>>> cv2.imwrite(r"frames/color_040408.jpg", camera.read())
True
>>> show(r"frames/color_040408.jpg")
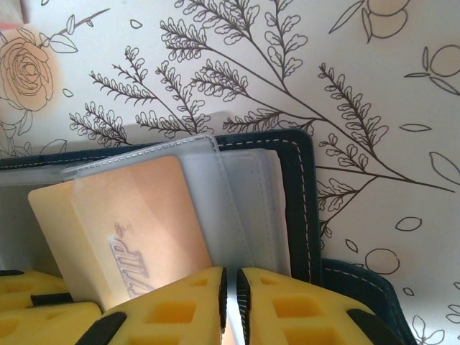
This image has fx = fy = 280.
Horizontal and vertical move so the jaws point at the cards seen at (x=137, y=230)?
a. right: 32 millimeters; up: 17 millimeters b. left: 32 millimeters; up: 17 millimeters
b
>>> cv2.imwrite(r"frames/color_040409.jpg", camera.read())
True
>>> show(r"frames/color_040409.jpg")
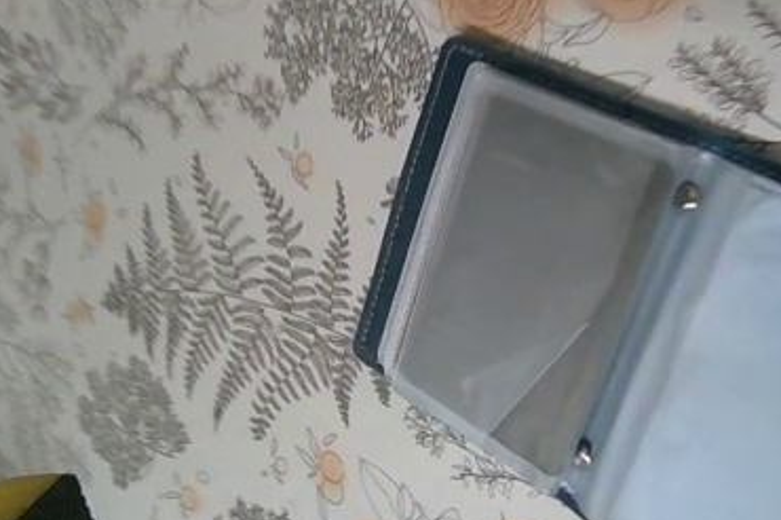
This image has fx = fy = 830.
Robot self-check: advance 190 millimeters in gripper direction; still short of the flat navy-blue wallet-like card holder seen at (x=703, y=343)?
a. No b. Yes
a
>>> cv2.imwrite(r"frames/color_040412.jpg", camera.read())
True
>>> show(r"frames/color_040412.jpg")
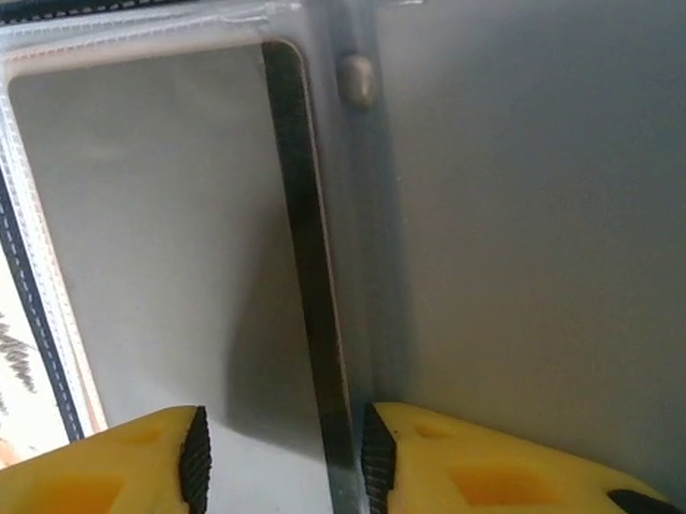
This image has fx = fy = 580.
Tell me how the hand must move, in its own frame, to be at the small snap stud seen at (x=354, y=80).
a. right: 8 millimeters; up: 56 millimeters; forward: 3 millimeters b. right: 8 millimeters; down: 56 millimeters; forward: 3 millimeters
a
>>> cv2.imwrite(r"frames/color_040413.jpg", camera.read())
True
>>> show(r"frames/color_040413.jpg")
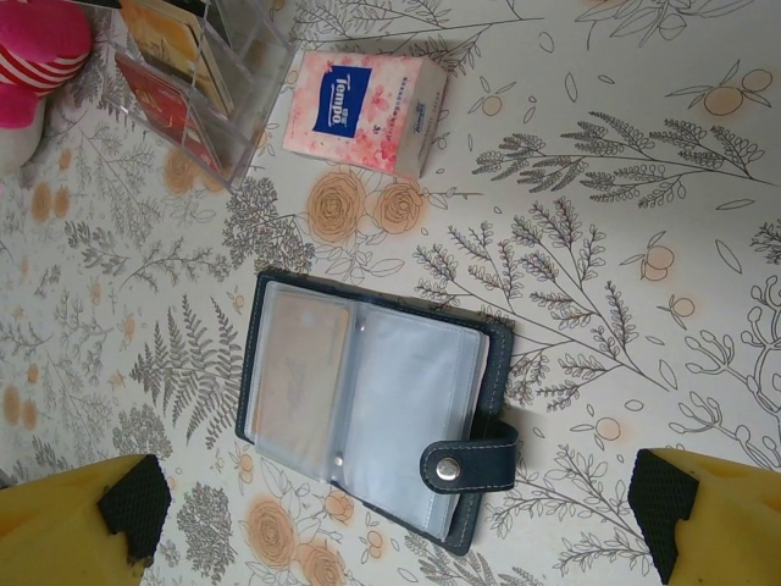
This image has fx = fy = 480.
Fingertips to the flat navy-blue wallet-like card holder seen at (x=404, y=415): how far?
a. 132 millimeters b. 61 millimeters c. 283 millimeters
a
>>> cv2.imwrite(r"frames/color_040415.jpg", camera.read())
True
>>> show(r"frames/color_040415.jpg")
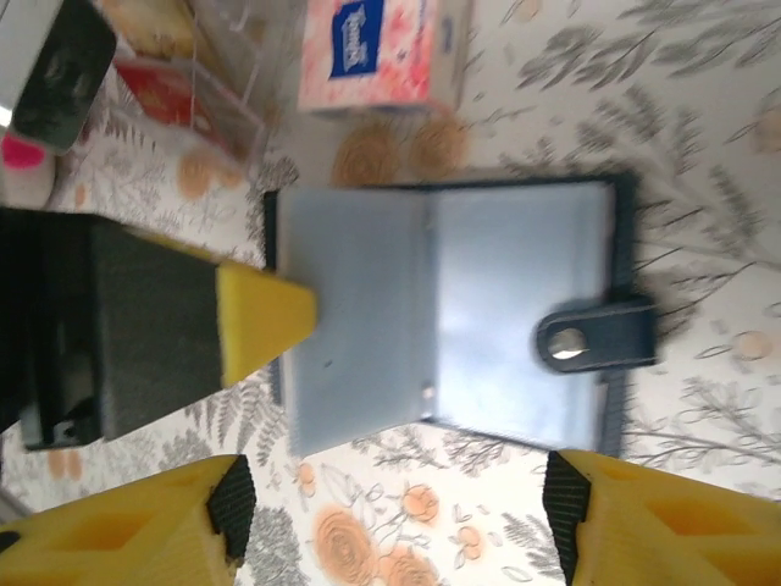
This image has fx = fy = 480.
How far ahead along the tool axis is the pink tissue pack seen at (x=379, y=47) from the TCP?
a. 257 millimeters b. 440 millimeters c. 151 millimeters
c
